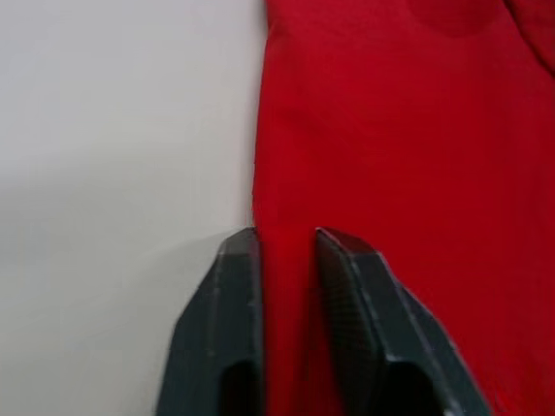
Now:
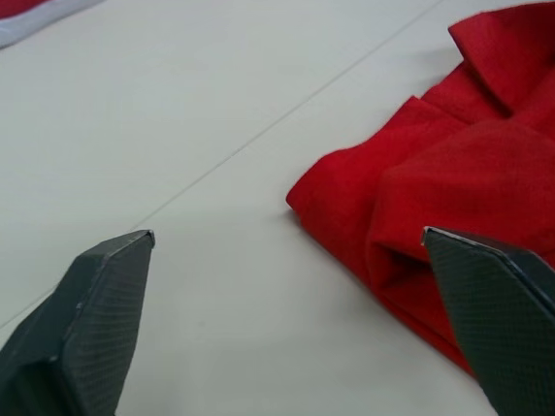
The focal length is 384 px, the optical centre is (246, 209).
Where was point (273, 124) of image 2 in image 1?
out of view
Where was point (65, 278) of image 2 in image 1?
on the gripper
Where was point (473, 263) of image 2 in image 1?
on the gripper
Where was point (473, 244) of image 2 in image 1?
on the gripper
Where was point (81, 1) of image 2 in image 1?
out of view
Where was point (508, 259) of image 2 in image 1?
on the gripper
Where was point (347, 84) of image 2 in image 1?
out of view
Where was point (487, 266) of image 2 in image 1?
on the gripper
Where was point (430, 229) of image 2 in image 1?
on the gripper
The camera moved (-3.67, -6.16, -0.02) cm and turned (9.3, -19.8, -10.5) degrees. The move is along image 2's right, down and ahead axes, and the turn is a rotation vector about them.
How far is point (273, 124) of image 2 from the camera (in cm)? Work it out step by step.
Same point in image 1: out of view, so can't triangulate
Depth ≈ 21.0 cm
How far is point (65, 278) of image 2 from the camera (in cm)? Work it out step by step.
Same point in image 1: it moves with the camera, so can't triangulate
Depth ≈ 6.9 cm
